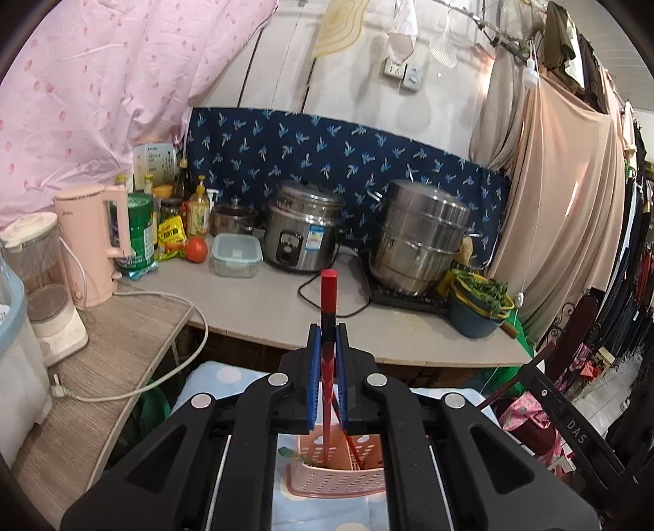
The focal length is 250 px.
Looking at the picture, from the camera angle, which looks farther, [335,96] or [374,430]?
[335,96]

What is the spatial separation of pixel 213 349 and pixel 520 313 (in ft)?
4.746

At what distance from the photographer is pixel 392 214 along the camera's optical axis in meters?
0.697

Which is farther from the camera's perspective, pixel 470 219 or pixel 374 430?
pixel 470 219

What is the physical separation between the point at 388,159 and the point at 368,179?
4.54 inches

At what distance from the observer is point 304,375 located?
8.2cm

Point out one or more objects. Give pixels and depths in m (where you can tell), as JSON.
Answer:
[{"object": "tomato", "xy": [195, 248], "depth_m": 0.678}, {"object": "navy patterned cloth", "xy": [327, 151], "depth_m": 0.893}, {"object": "pink sheet", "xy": [101, 93]}, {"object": "red chopstick", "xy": [328, 294]}, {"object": "clear lidded box", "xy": [236, 256]}, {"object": "pink perforated basket", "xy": [335, 482]}]

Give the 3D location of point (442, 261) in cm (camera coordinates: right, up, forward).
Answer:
(33.8, 1.2, 69.2)

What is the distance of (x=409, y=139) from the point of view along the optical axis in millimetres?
869

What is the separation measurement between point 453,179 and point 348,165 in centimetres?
46.1

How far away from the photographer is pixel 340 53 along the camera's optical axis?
2.635 ft

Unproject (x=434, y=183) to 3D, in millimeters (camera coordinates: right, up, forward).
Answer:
(446, 343, 946)

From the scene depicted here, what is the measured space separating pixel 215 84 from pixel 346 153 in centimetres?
69.3

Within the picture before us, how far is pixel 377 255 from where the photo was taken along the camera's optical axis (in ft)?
2.518

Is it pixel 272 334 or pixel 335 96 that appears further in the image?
pixel 335 96

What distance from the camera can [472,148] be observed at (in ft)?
3.196

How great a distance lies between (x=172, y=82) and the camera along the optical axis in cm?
55.7

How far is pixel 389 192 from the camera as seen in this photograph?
2.346 feet
